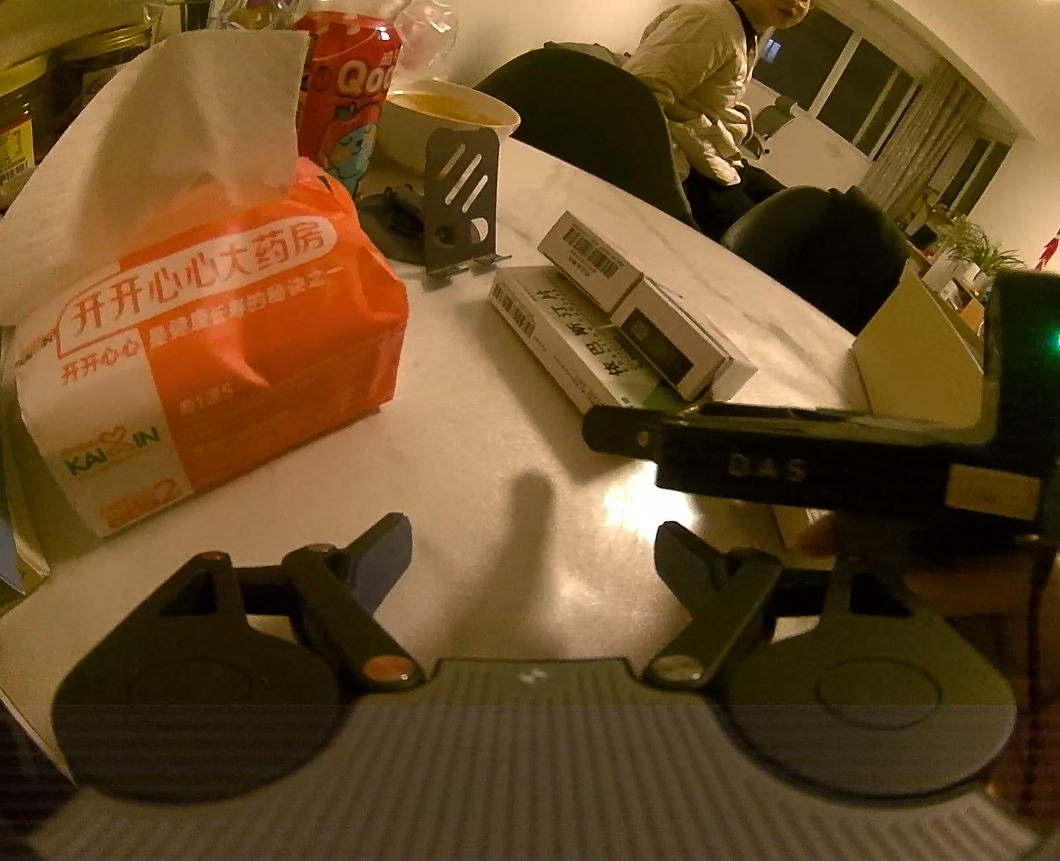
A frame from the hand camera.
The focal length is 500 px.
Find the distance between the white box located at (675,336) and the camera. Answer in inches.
8.7
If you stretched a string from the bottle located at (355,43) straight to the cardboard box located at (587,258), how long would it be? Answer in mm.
159
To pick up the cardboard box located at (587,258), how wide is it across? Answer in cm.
2.8
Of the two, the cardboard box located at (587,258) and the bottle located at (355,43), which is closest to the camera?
bottle
